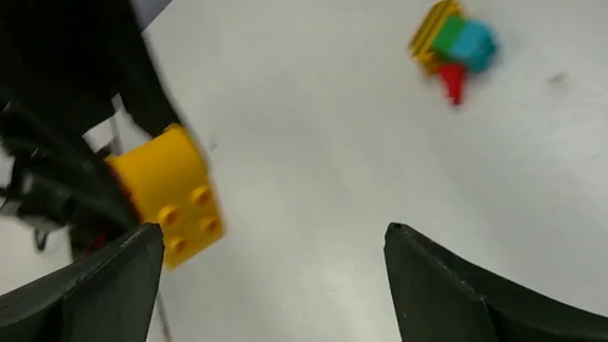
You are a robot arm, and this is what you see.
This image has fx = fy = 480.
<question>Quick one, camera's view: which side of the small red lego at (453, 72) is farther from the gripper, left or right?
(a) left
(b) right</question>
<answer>b</answer>
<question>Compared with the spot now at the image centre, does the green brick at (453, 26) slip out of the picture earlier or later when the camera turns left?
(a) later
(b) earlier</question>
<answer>b</answer>
